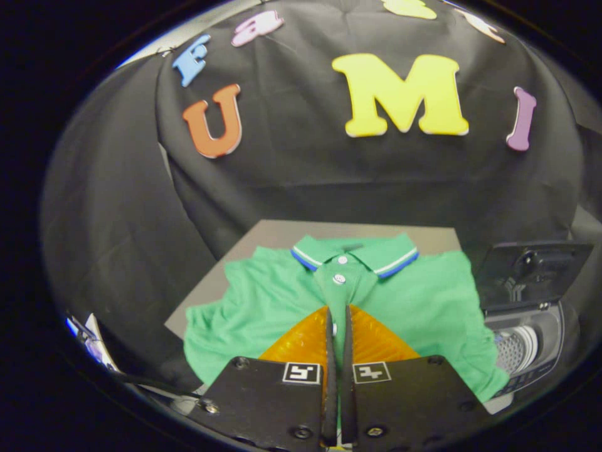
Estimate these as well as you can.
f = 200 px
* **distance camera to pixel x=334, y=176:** 23 in
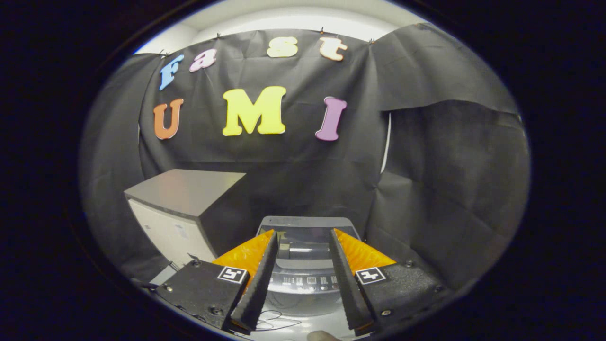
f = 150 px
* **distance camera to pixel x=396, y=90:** 23 in
